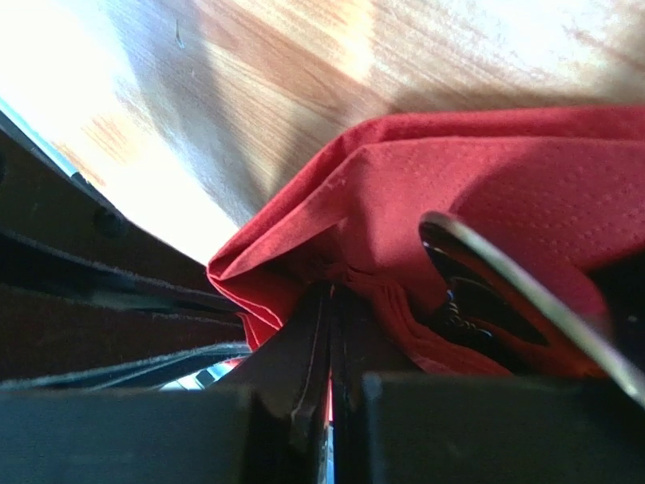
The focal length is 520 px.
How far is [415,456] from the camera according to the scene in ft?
0.103

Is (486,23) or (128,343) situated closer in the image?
(486,23)

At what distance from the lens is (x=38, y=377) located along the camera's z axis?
10.6 centimetres

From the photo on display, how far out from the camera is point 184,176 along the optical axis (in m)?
0.196

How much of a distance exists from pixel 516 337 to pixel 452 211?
0.025 m

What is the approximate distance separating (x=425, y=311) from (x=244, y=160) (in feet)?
0.211

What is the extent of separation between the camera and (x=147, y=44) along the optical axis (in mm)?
134

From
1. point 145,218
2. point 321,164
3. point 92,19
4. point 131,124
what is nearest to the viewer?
point 321,164

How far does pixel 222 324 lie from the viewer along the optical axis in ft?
0.483

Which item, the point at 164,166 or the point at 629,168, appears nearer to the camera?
the point at 629,168

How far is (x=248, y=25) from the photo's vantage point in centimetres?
9.3

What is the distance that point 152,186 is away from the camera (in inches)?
9.79

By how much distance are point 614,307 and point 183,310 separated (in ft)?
0.358

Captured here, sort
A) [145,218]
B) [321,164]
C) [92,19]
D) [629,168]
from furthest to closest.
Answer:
1. [145,218]
2. [92,19]
3. [321,164]
4. [629,168]

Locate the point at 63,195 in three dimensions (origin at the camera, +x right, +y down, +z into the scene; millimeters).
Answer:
(-59, -11, 117)

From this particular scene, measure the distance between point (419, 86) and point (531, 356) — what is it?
4.9 centimetres

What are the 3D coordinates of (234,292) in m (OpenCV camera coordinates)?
(-0.024, 0.014, 0.140)

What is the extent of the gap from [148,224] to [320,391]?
11.04 inches

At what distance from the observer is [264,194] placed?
5.75 inches

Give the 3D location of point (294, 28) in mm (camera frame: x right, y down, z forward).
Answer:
(-5, -35, 84)

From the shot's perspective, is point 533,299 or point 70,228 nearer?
point 533,299

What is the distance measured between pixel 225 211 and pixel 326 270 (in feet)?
0.213

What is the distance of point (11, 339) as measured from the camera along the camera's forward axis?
102 millimetres
